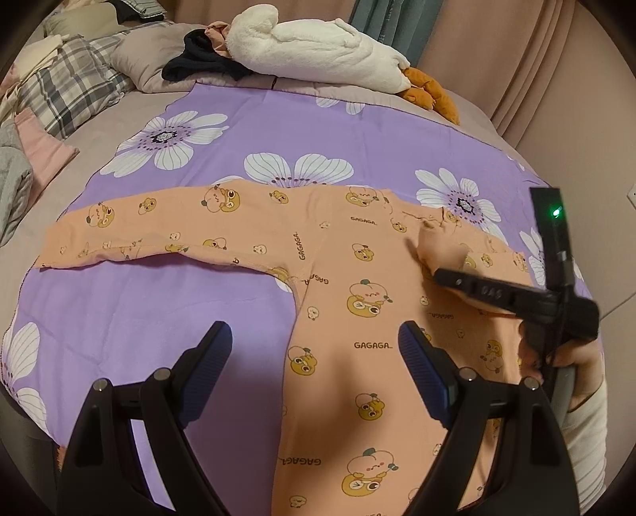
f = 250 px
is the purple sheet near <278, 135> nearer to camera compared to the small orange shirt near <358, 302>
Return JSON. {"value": false}
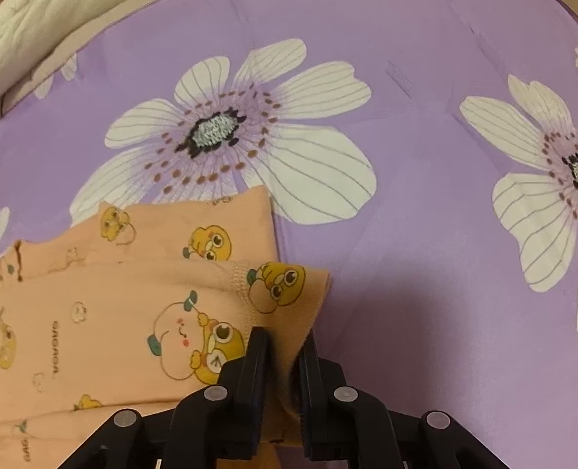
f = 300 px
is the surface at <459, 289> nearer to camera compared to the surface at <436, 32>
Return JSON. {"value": true}
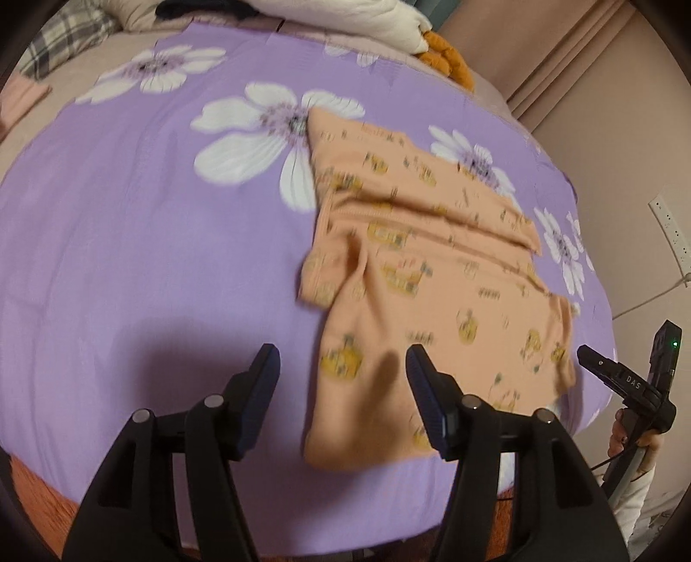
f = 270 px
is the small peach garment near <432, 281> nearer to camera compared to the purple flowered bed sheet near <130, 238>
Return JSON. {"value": false}
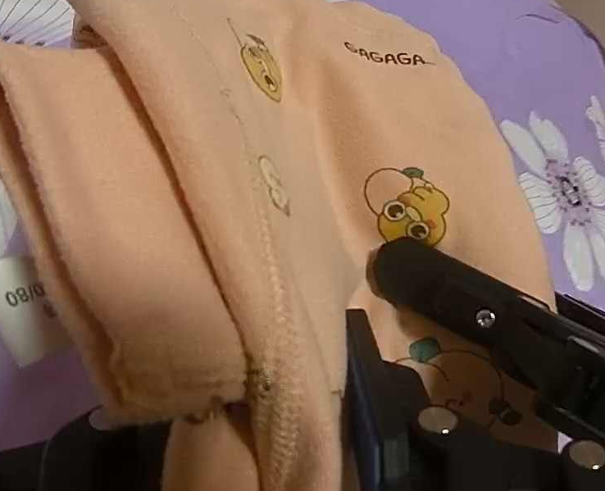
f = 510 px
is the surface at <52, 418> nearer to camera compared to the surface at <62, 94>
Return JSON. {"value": false}
